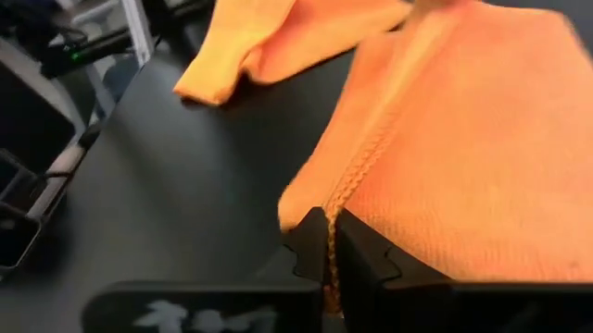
The camera sees the spot at pixel <105, 176> at a depth of 27cm.
Of the spot at pixel <157, 124> and the spot at pixel <201, 203>, the more remote from the camera is the spot at pixel <157, 124>.
The picture puts the spot at pixel <54, 174> at a depth of 29cm.
